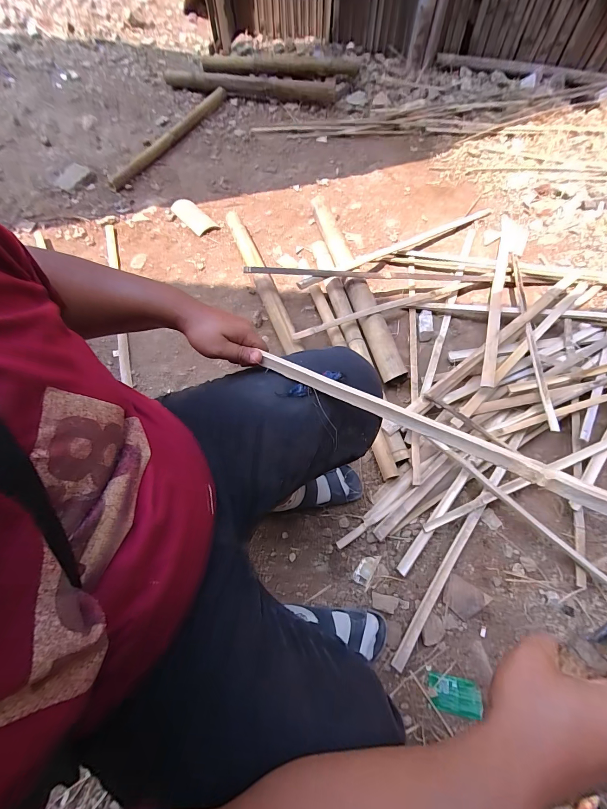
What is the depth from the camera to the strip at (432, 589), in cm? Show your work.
Opposite edges: (475, 510), (395, 669)
Real size parallel to the image plane ≈ 36.5 cm
Size in pixels = sqrt((475 - 395)^2 + (669 - 510)^2) = 178 px
Focal length ≈ 330 px
Depth = focal length * real size / size in pixels = 330 * 36.5 / 178 = 67.7 cm
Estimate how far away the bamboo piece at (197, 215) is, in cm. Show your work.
Opposite edges: (175, 201), (209, 232)
Real size parallel to the image plane ≈ 16.9 cm
Size in pixels = sqrt((209 - 175)^2 + (232 - 201)^2) = 46 px
Depth = focal length * real size / size in pixels = 330 * 16.9 / 46 = 121.2 cm
